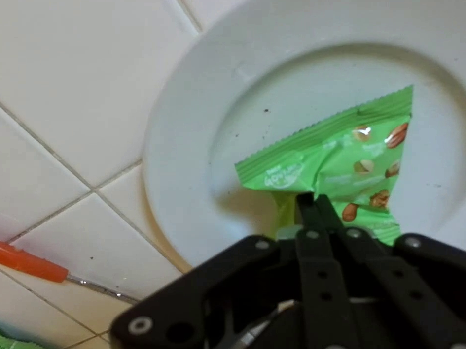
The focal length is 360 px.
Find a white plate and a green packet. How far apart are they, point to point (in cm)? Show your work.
White plate: pixel (306, 54), depth ≈ 16.5 cm
Green packet: pixel (335, 160), depth ≈ 15.9 cm
Offset in the image plane ≈ 5.0 cm
Depth offset = 16.5 - 15.9 = 0.6 cm
Total distance = sqrt(offset in the image plane^2 + depth offset^2) = sqrt(5.0^2 + 0.6^2) = 5.0 cm
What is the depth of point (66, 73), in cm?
18.2
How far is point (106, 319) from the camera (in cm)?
29.8
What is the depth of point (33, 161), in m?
0.21
